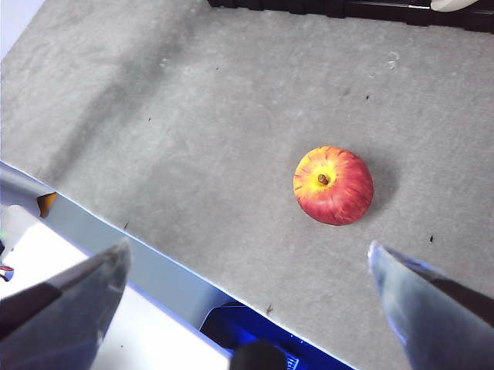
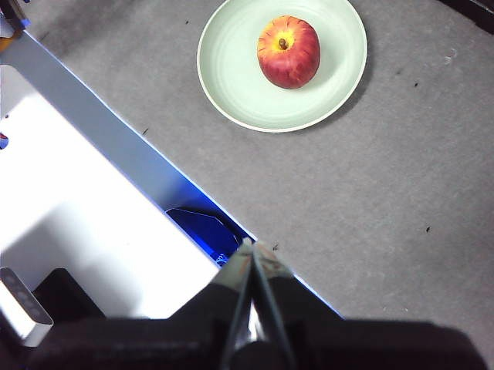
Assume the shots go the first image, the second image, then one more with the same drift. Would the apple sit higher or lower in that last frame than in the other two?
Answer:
Higher
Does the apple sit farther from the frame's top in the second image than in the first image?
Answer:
No
